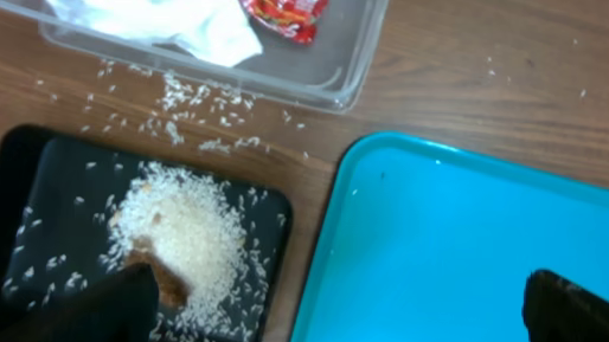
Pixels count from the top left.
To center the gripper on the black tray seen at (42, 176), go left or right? left
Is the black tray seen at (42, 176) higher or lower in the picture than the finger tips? higher
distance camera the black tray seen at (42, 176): roughly 15 inches
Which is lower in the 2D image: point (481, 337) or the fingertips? point (481, 337)
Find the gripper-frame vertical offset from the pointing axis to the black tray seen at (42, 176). 5 inches down
